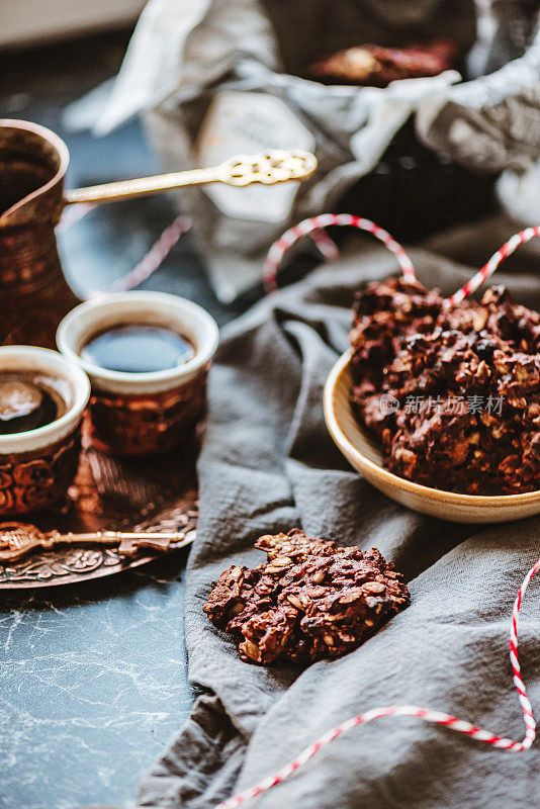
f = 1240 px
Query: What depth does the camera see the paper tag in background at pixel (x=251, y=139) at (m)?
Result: approx. 0.616 metres
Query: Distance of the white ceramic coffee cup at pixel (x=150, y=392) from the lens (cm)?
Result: approx. 50.4 centimetres
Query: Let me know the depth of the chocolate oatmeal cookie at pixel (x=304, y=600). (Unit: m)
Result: approx. 0.450 metres
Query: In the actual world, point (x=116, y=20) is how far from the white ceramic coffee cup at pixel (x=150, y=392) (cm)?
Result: approx. 41.0 centimetres
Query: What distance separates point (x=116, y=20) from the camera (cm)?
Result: approx. 82.4 centimetres
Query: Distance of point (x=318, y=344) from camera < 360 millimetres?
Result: no
